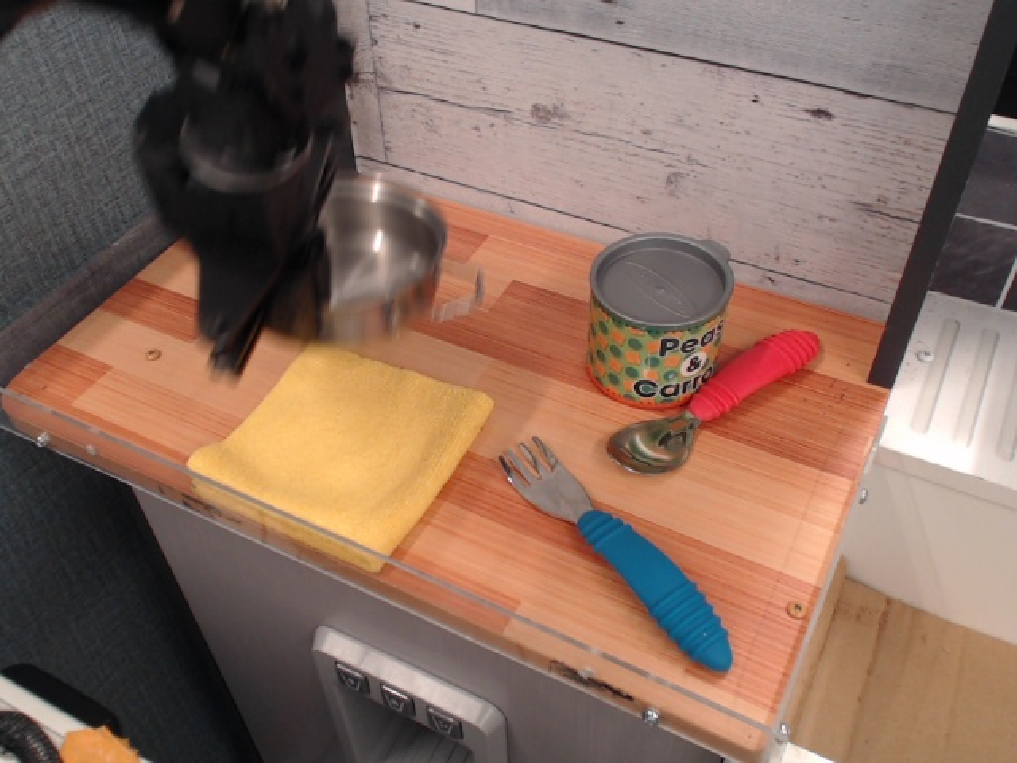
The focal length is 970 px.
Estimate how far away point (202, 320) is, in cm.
32.6
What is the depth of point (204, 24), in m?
0.234
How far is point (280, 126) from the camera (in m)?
0.297
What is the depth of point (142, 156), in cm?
31.1
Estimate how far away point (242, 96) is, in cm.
27.6
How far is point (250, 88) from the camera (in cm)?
27.3
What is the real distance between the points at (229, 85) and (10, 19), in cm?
8.9
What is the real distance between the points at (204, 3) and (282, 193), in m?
0.096
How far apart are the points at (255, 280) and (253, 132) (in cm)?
6.2
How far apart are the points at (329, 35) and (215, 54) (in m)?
0.033
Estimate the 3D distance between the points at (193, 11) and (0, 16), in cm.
5.0
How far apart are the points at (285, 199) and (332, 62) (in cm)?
5.3
